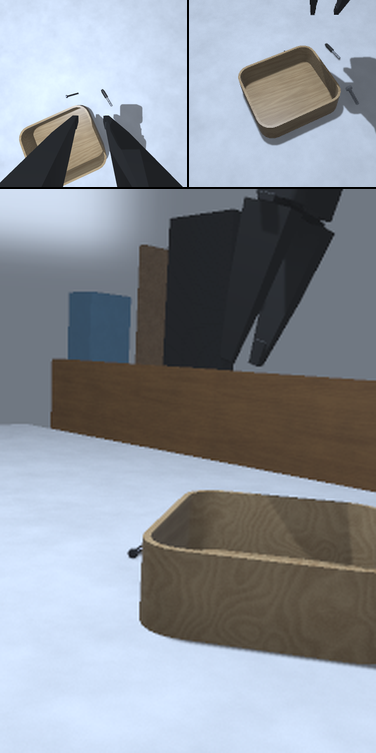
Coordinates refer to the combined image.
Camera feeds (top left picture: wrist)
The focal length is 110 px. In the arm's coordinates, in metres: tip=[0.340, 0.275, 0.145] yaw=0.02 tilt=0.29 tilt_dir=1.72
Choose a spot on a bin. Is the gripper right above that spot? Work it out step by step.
Bin: pixel (83, 144)
Spot straight below the gripper: (93, 111)
Gap right in the image ≈ -0.029 m
Gap up in the image ≈ -0.096 m
Image right, in the arm's axes = (cos(yaw), sin(yaw)) = (cos(0.02), sin(0.02)) = (1.000, 0.020)
Image up, in the arm's axes = (-sin(yaw), cos(yaw)) = (-0.020, 1.000)
Move = gap right × image right + gap up × image up = -0.029 × (1.000, 0.020) + (-0.096) × (-0.020, 1.000) = (-0.027, -0.097) m
New position = tip + move = (0.340, 0.275) + (-0.027, -0.097) = (0.313, 0.178) m
Distance to move = √((-0.027)² + (-0.097)²) = 0.101 m
Lined up (within 0.02 m)? 0.101 ≥ 0.02, so no
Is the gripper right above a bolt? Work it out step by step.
Bolt: pixel (71, 95)
Spot straight below the gripper: (93, 111)
Gap right in the image ≈ -0.065 m
Gap up in the image ≈ 0.048 m
Image right, in the arm's axes = (cos(yaw), sin(yaw)) = (cos(0.02), sin(0.02)) = (1.000, 0.020)
Image up, in the arm's axes = (-sin(yaw), cos(yaw)) = (-0.020, 1.000)
Move = gap right × image right + gap up × image up = -0.065 × (1.000, 0.020) + 0.048 × (-0.020, 1.000) = (-0.066, 0.047) m
New position = tip + move = (0.340, 0.275) + (-0.066, 0.047) = (0.274, 0.322) m
Distance to move = √((-0.066)² + 0.047²) = 0.081 m
Lined up (within 0.02 m)? 0.081 ≥ 0.02, so no
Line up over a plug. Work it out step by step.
Plug: pixel (106, 97)
Spot straight below the gripper: (93, 111)
Gap right in the image ≈ 0.040 m
Gap up in the image ≈ 0.042 m
Image right, in the arm's axes = (cos(yaw), sin(yaw)) = (cos(0.02), sin(0.02)) = (1.000, 0.020)
Image up, in the arm's axes = (-sin(yaw), cos(yaw)) = (-0.020, 1.000)
Move = gap right × image right + gap up × image up = 0.040 × (1.000, 0.020) + 0.042 × (-0.020, 1.000) = (0.039, 0.043) m
New position = tip + move = (0.340, 0.275) + (0.039, 0.043) = (0.379, 0.318) m
Distance to move = √(0.039² + 0.043²) = 0.058 m
Lined up to begin with (within 0.02 m)? 0.058 ≥ 0.02, so no
